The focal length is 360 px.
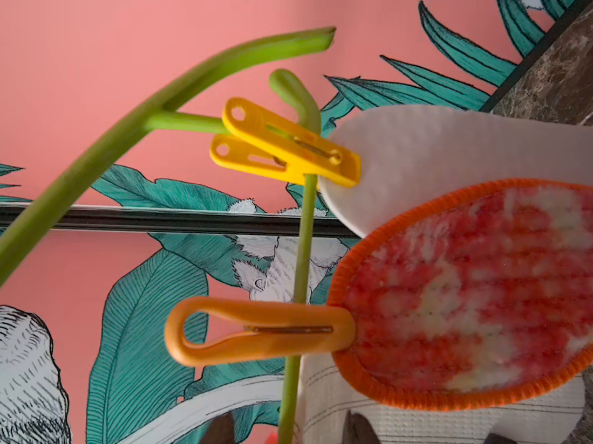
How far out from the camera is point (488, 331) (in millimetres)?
130

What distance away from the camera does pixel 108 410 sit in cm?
59.6

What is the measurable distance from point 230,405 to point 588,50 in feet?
2.106

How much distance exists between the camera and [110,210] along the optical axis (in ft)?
2.281

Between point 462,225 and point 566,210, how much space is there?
52 mm

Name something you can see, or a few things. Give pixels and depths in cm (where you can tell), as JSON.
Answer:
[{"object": "hanger", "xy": [18, 226]}, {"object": "white striped insole", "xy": [443, 429], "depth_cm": 19.3}]

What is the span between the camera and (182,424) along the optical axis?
0.607 meters

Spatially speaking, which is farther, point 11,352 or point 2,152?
point 11,352

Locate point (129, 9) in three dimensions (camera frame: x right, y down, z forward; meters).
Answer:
(-0.161, -0.190, 0.342)

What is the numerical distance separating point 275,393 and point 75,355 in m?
0.356

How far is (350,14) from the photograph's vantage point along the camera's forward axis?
13.69 inches

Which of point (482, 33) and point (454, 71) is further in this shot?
point (454, 71)

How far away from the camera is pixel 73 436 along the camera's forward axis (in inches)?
22.65

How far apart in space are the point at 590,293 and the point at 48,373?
2.417 feet

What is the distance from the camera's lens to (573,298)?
0.144 meters

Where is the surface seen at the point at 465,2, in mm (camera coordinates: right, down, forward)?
(154, -187, 338)

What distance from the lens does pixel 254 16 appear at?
349 mm

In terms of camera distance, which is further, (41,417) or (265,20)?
(41,417)
